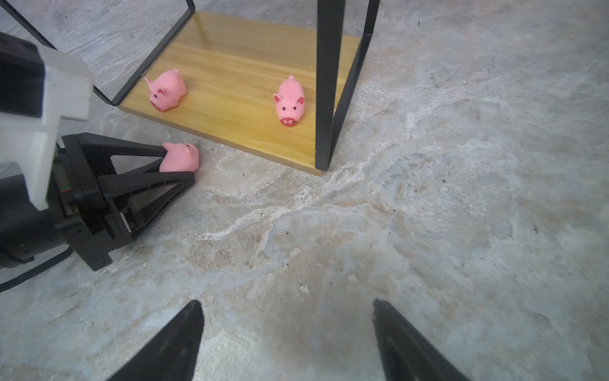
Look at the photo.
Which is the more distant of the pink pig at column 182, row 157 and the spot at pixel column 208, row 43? That's the spot at pixel column 208, row 43.
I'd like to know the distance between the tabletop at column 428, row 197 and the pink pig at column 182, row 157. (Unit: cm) Close to 24.9cm.
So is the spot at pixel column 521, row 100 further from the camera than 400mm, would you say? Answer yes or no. No
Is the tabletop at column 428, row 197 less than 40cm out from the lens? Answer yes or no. Yes
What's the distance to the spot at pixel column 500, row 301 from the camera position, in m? I'd estimate 0.168m.
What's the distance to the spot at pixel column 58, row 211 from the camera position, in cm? Around 14.2cm.
